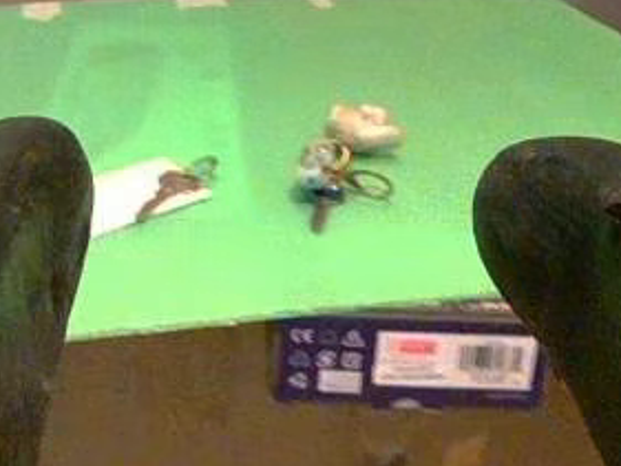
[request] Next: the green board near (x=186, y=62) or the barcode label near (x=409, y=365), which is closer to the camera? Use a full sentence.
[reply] Of the green board near (x=186, y=62) and the barcode label near (x=409, y=365), the shallower in depth is the barcode label.
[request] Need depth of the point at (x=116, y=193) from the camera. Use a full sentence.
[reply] Along the camera's viewing axis, the point at (x=116, y=193) is 472 mm out.
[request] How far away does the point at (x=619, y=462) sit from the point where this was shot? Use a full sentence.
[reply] Measured from the camera, the point at (x=619, y=462) is 89 mm away.
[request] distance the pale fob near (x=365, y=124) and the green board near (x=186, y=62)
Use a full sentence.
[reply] distance from the pale fob near (x=365, y=124) to the green board near (x=186, y=62) is roughly 186 mm
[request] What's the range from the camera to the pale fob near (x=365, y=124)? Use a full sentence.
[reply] Judging by eye, the pale fob near (x=365, y=124) is 526 mm from the camera.
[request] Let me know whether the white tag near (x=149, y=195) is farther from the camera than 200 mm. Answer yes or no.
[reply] Yes
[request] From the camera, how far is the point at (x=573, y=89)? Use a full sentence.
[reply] The z-distance from the camera to the point at (x=573, y=89) is 666 mm.
